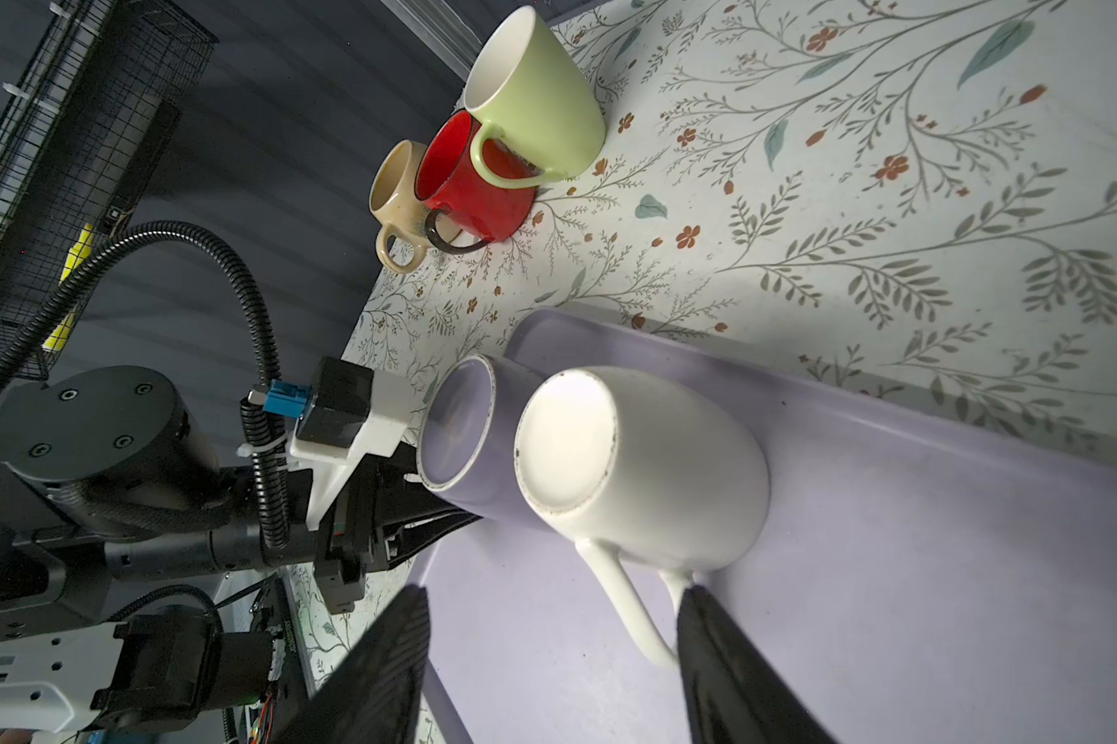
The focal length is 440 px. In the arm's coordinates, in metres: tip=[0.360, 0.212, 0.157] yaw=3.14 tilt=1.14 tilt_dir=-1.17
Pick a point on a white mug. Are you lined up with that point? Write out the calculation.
White mug: pixel (639, 469)
Going straight down, the gripper lands at: (768, 616)
Gap right in the picture ≈ -0.006 m
Gap up in the picture ≈ 0.042 m
Picture right, in the arm's axes = (cos(yaw), sin(yaw)) = (cos(3.14), sin(3.14)) = (-1.000, 0.002)
Picture up, in the arm's axes = (-sin(yaw), cos(yaw)) = (-0.002, -1.000)
Move = gap right × picture right + gap up × picture up = -0.006 × (-1.000, 0.002) + 0.042 × (-0.002, -1.000) = (0.006, -0.042) m
Target = tip + move = (0.360, 0.212) + (0.006, -0.042) = (0.366, 0.170) m
Distance to move = √(0.006² + (-0.042)²) = 0.042 m
Lined up (within 0.02 m)? 0.042 ≥ 0.02, so no
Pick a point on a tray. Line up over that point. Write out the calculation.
Tray: pixel (967, 591)
Going straight down, the gripper lands at: (768, 616)
Gap right in the picture ≈ 0.069 m
Gap up in the picture ≈ 0.005 m
Picture right, in the arm's axes = (cos(yaw), sin(yaw)) = (cos(3.14), sin(3.14)) = (-1.000, 0.002)
Picture up, in the arm's axes = (-sin(yaw), cos(yaw)) = (-0.002, -1.000)
Move = gap right × picture right + gap up × picture up = 0.069 × (-1.000, 0.002) + 0.005 × (-0.002, -1.000) = (-0.069, -0.005) m
Target = tip + move = (0.360, 0.212) + (-0.069, -0.005) = (0.291, 0.207) m
Distance to move = √((-0.069)² + (-0.005)²) = 0.069 m
Lined up already (within 0.02 m)? 0.069 ≥ 0.02, so no
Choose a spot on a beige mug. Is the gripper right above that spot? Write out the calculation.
Beige mug: pixel (399, 212)
Going straight down, the gripper lands at: (768, 616)
Gap right in the picture ≈ -0.265 m
Gap up in the picture ≈ 0.355 m
Picture right, in the arm's axes = (cos(yaw), sin(yaw)) = (cos(3.14), sin(3.14)) = (-1.000, 0.002)
Picture up, in the arm's axes = (-sin(yaw), cos(yaw)) = (-0.002, -1.000)
Move = gap right × picture right + gap up × picture up = -0.265 × (-1.000, 0.002) + 0.355 × (-0.002, -1.000) = (0.264, -0.356) m
Target = tip + move = (0.360, 0.212) + (0.264, -0.356) = (0.624, -0.144) m
Distance to move = √(0.264² + (-0.356)²) = 0.443 m
Lined up (within 0.02 m)? 0.443 ≥ 0.02, so no
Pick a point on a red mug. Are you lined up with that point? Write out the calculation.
Red mug: pixel (487, 209)
Going straight down, the gripper lands at: (768, 616)
Gap right in the picture ≈ -0.162 m
Gap up in the picture ≈ 0.312 m
Picture right, in the arm's axes = (cos(yaw), sin(yaw)) = (cos(3.14), sin(3.14)) = (-1.000, 0.002)
Picture up, in the arm's axes = (-sin(yaw), cos(yaw)) = (-0.002, -1.000)
Move = gap right × picture right + gap up × picture up = -0.162 × (-1.000, 0.002) + 0.312 × (-0.002, -1.000) = (0.161, -0.312) m
Target = tip + move = (0.360, 0.212) + (0.161, -0.312) = (0.521, -0.100) m
Distance to move = √(0.161² + (-0.312)²) = 0.351 m
Lined up (within 0.02 m)? 0.351 ≥ 0.02, so no
